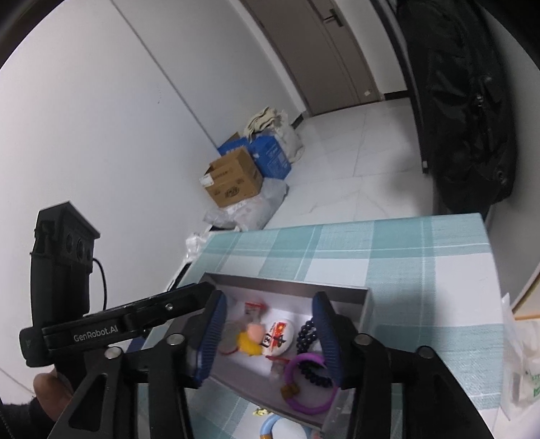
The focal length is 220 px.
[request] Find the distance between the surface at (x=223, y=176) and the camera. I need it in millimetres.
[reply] Somewhere near 1094 millimetres.
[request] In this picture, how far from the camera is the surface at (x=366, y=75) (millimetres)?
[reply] Roughly 1679 millimetres.
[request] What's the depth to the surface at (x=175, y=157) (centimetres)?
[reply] The depth is 108.5 centimetres.
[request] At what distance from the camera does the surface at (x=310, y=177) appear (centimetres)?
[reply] 128.6 centimetres from the camera.
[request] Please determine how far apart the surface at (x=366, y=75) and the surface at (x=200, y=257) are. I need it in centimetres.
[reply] Looks like 225.0 centimetres.
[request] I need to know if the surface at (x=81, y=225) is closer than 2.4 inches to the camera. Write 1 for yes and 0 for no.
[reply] 0
